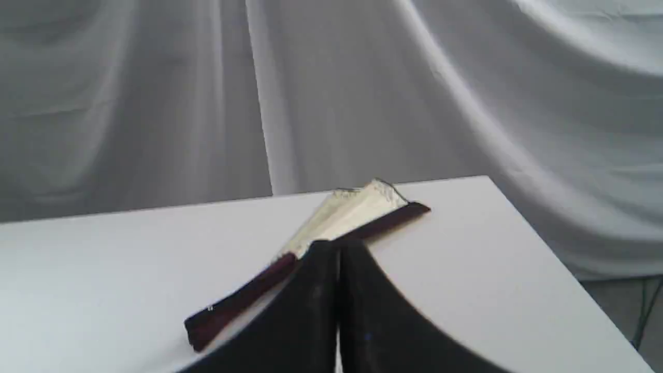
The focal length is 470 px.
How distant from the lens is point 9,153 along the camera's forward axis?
1.43m

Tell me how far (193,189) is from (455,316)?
1.17 metres

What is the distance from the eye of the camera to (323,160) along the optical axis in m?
1.42

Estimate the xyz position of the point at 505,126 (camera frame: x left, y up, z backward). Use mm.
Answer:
(-528, 104, -1460)

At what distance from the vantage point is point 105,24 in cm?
136.5

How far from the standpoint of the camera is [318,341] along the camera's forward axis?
69 mm

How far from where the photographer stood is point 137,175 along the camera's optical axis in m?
1.47

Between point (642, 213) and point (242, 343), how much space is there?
1.87 metres

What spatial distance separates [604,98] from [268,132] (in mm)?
1043

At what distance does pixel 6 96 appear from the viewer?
138.1 centimetres

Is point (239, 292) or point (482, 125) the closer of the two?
point (239, 292)

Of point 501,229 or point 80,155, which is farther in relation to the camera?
point 80,155

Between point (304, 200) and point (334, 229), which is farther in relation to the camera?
point (304, 200)

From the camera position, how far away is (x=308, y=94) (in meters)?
1.36

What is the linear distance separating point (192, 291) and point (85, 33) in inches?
45.56

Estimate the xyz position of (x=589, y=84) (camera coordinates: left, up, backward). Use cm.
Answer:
(-77.9, 23.2, -144.6)

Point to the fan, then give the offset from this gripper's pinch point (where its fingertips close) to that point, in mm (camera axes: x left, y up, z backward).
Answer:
[332, 228], offset (4, -53, -444)

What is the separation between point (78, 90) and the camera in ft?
4.61
